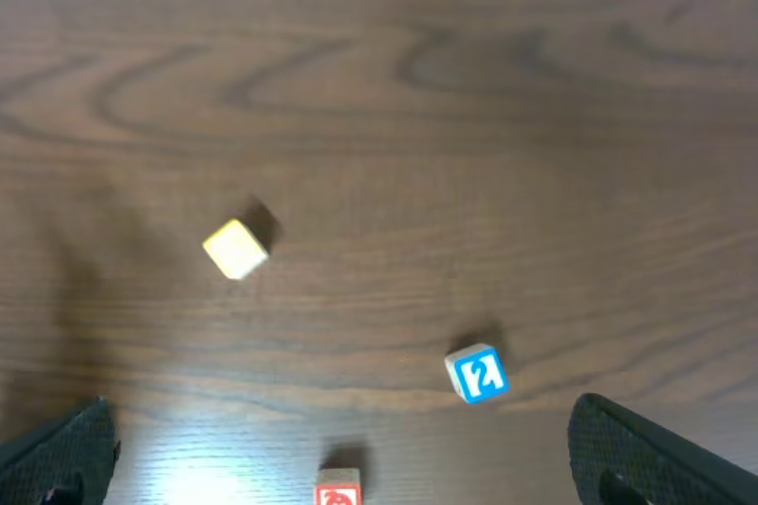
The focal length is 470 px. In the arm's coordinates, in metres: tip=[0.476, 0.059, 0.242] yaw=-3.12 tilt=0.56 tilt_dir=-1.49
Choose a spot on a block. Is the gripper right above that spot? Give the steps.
Block: at (474, 363)
Spot straight below the gripper: (348, 350)
Offset right in the picture ≈ 0.083 m
Offset up in the picture ≈ -0.005 m
Picture right, in the arm's axes = (cos(yaw), sin(yaw)) = (cos(-3.12), sin(-3.12)) = (-1.000, -0.022)
Picture up, in the arm's axes = (-sin(yaw), cos(yaw)) = (0.022, -1.000)
Move = offset right × picture right + offset up × picture up = 0.083 × (-1.000, -0.022) + (-0.005) × (0.022, -1.000) = (-0.083, 0.003) m
New position = tip + move = (0.476, 0.059) + (-0.083, 0.003) = (0.393, 0.062) m
Distance to move = √((-0.083)² + 0.003²) = 0.083 m
Lined up (within 0.02 m)? 0.083 ≥ 0.02, so no
